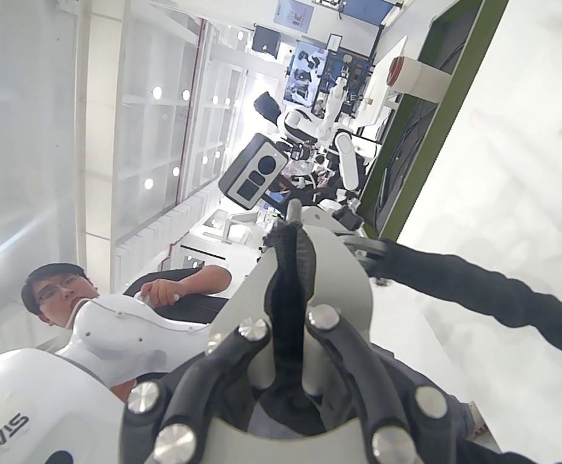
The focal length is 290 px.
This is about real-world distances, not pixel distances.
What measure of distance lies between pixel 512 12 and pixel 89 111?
4665 mm

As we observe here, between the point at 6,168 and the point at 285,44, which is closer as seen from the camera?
the point at 6,168

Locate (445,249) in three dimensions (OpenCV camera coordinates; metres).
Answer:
(0.254, 0.028, 0.437)

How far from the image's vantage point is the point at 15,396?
248 mm

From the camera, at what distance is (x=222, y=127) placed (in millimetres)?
6721

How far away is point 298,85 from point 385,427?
548.6cm

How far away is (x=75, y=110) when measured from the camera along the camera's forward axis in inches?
146.71

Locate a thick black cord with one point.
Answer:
(507, 299)

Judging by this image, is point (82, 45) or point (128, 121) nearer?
point (82, 45)

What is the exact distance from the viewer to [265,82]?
644.2 cm

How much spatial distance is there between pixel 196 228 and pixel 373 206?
6052mm

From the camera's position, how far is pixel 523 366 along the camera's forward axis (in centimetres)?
25.5

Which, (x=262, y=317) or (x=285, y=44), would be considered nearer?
(x=262, y=317)

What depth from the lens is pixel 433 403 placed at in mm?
64

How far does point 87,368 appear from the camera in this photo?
36.9 cm

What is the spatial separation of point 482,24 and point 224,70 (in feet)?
22.037

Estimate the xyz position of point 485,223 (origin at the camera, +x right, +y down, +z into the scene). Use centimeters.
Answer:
(26.8, -1.1, 36.9)

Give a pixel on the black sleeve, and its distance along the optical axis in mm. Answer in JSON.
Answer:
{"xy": [290, 243], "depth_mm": 119}

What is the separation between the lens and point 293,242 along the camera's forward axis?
0.393 ft
